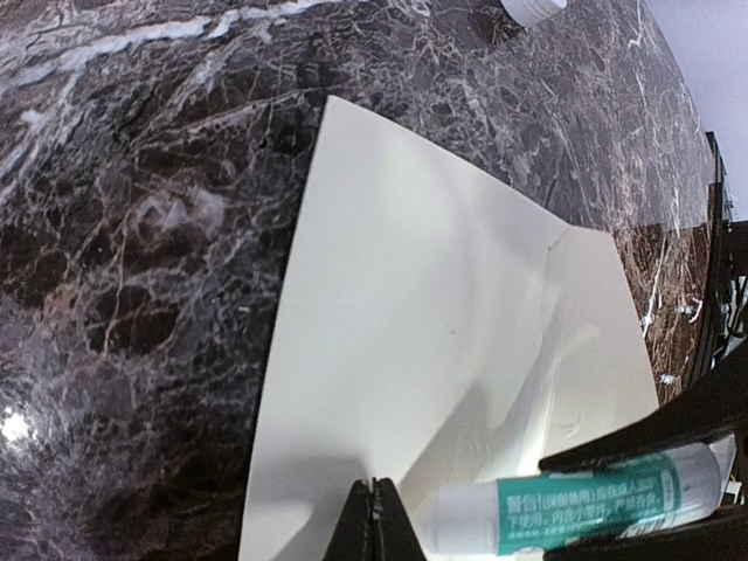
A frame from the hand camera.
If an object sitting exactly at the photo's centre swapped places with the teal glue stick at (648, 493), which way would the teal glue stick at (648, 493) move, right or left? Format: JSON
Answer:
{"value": "left"}
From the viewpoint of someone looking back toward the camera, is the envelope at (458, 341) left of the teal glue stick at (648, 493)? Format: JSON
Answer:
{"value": "no"}
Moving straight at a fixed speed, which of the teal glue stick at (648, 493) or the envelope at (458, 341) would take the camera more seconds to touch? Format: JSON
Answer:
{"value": "the envelope"}
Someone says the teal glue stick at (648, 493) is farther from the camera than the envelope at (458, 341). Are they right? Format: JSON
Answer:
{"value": "no"}
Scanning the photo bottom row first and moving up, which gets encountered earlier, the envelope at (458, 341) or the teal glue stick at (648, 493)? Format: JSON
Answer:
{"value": "the teal glue stick"}
